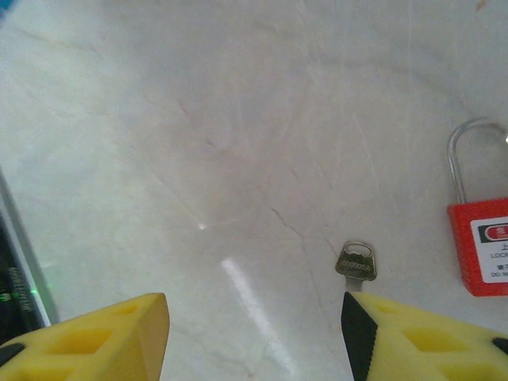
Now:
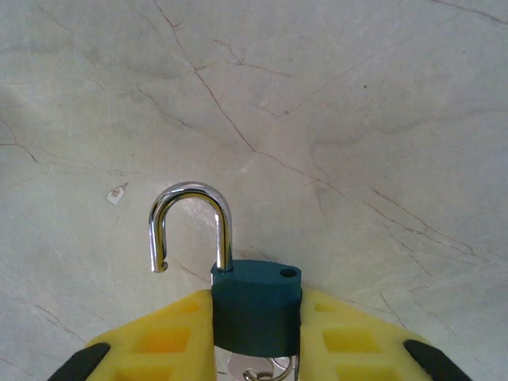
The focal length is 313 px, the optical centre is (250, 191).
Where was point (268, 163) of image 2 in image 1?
out of view
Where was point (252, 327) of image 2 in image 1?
out of view
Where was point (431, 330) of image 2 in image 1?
out of view
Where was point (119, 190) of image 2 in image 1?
out of view
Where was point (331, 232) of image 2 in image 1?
out of view
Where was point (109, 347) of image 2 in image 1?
on the gripper
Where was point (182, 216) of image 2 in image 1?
out of view
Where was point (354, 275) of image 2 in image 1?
out of view
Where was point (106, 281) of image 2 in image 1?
out of view
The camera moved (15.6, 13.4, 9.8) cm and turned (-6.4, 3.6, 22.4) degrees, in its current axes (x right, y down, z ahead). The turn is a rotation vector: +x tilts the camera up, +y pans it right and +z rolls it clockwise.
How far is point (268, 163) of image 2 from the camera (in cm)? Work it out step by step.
In image 1: out of view, so can't triangulate
Estimated depth ≈ 9.4 cm
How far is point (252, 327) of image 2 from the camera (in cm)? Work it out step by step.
In image 1: out of view, so can't triangulate
Estimated depth ≈ 8.3 cm
